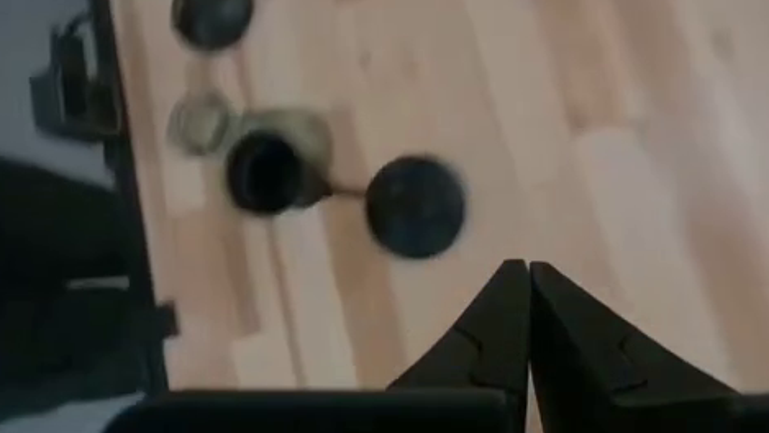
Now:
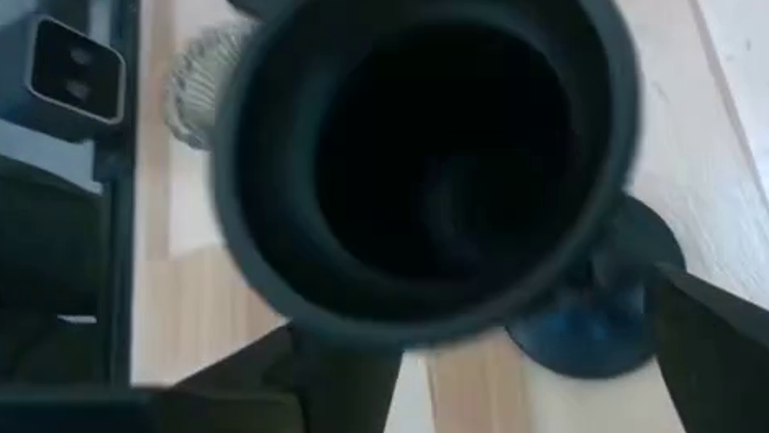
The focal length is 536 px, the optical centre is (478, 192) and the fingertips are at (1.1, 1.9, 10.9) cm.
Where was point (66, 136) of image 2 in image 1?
[86, 139]
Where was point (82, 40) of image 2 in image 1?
[87, 78]
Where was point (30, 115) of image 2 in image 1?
[65, 133]
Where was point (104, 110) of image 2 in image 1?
[108, 124]
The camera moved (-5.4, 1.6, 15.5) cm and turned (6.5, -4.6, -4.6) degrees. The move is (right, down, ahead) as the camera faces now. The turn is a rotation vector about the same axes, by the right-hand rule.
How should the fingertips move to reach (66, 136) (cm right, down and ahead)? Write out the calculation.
In image 1: (86, 139)
Lens distortion: small
Corrected for the turn = (86, 139) rotated by (-6.5, 4.6, 4.6) degrees = (154, 173)
Disparity in x = 154 - 66 = 88 px
Pixels from centre = 154 - 478 = -324 px
Depth = (focal length * move right - pixels from centre * move ahead) / disparity = (536 * (-5.4) - (-324) * 15.5) / 88 = (-2894.4 - (-5022)) / 88 = 2127.6 / 88 = 24.2 cm
Right of the camera ≈ -18.8 cm
Down from the camera ≈ -2.5 cm
Offset = (right, down, depth) - fingertips = (-18.8, -2.5, 24.2) - (1.1, 1.9, 10.9) = (-19.9, -4.4, 13.3) cm
Between the fingers? no
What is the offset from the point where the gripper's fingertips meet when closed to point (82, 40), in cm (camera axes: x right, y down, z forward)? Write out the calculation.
In image 1: (87, 78)
Lens distortion: small
Corrected for the turn = (87, 78) rotated by (-6.5, 4.6, 4.6) degrees = (163, 118)
Disparity in x = 163 - 82 = 81 px
Pixels from centre = 163 - 478 = -315 px
Depth = (focal length * move right - pixels from centre * move ahead) / disparity = (536 * (-5.4) - (-315) * 15.5) / 81 = (-2894.4 - (-4882.5)) / 81 = 1988.1 / 81 = 24.5 cm
Right of the camera ≈ -18.3 cm
Down from the camera ≈ -7.1 cm
Offset = (right, down, depth) - fingertips = (-18.3, -7.1, 24.5) - (1.1, 1.9, 10.9) = (-19.4, -9.0, 13.6) cm
Between the fingers? no
